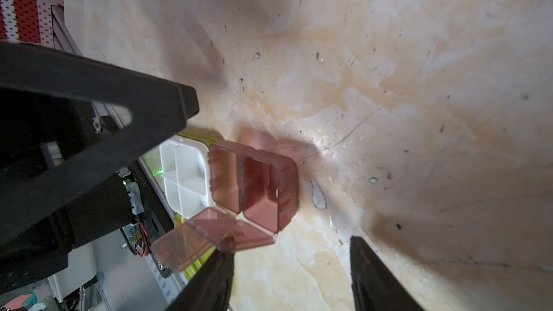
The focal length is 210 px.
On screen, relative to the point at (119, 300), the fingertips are higher.
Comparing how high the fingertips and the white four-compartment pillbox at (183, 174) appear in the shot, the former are lower.
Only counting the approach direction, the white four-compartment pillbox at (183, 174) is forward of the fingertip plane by 70 mm.
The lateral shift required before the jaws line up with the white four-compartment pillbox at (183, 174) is 84 mm to the left.
